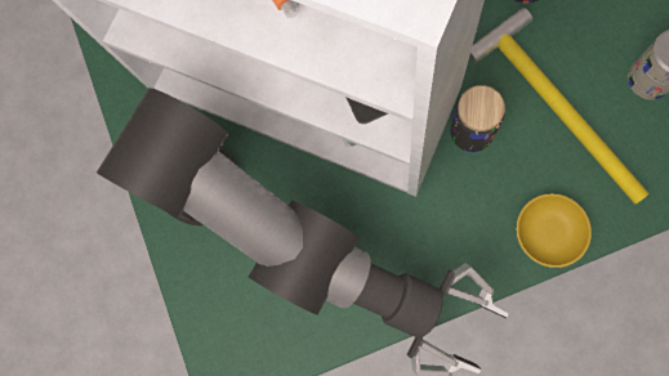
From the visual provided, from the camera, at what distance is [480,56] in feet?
3.513

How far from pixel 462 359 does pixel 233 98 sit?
50.8 centimetres

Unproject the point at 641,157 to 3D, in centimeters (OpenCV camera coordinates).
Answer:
(45.1, -4.4, 104.5)

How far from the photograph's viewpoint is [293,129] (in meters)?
1.085

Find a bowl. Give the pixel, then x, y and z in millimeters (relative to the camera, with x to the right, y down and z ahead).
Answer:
[553,231], at (316, 62, 1033)

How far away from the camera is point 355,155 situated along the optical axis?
106.9 centimetres

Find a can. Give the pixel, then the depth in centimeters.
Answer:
[665, 63], 94.3 centimeters

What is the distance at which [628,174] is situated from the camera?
101.8cm

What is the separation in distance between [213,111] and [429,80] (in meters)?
0.615

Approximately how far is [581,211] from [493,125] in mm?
195

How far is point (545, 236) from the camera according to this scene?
3.390ft

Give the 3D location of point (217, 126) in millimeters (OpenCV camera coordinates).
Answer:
(-118, -62, 731)

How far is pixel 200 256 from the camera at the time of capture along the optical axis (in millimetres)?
1076

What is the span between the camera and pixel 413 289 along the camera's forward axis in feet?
2.847

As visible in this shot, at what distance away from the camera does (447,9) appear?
0.477 m
